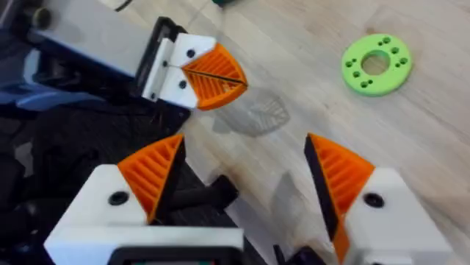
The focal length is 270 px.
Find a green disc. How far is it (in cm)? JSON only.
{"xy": [384, 45], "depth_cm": 38.0}
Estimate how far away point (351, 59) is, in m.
0.394
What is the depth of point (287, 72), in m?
0.450
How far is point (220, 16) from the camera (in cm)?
52.0
